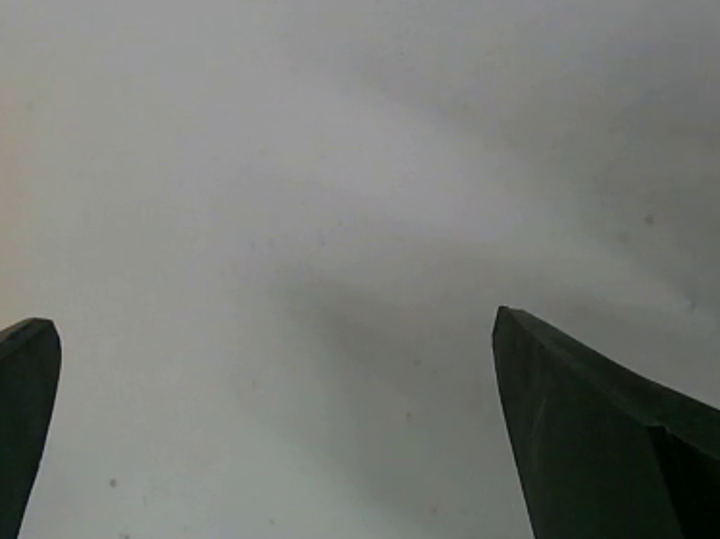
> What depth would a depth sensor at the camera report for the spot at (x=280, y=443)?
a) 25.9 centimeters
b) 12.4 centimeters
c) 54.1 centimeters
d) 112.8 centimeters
a)
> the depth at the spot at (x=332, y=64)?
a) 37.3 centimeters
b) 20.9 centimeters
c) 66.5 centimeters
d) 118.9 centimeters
b)
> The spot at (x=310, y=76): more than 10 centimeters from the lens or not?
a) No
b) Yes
b)
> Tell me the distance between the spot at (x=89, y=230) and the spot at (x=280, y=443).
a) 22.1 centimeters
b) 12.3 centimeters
b)
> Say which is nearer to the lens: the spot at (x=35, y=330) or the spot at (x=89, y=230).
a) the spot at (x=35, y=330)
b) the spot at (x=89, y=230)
a)
